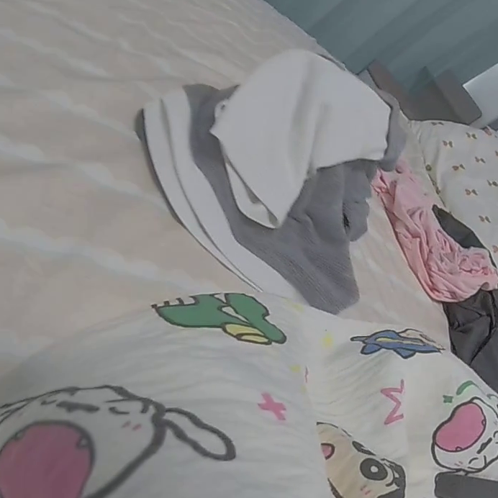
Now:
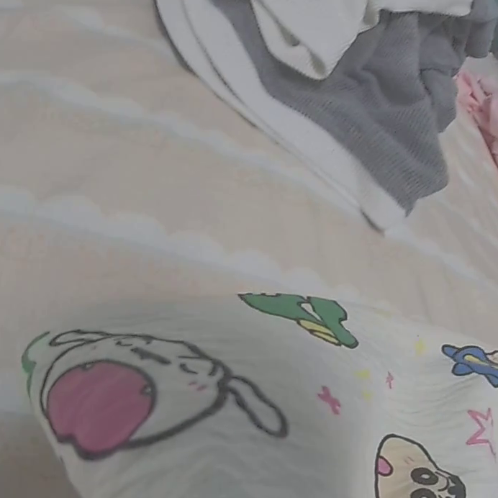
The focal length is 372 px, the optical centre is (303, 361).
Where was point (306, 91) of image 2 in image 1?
[263, 237]
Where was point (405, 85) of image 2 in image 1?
[332, 230]
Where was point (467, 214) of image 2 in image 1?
[373, 301]
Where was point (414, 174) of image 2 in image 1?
[336, 301]
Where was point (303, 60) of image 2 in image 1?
[262, 215]
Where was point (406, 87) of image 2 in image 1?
[333, 232]
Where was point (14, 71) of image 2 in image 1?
[60, 239]
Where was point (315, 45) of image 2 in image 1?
[270, 203]
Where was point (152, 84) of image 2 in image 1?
[159, 243]
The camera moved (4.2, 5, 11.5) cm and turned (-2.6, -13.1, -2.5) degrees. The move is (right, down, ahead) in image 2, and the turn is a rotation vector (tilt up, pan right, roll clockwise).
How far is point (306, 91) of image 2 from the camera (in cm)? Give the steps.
Same point in image 1: (263, 237)
Lens distortion: too large to triangulate
Estimated depth ≈ 21.5 cm
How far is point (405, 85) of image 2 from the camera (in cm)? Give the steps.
Same point in image 1: (332, 230)
Lens distortion: too large to triangulate
Estimated depth ≈ 22.1 cm
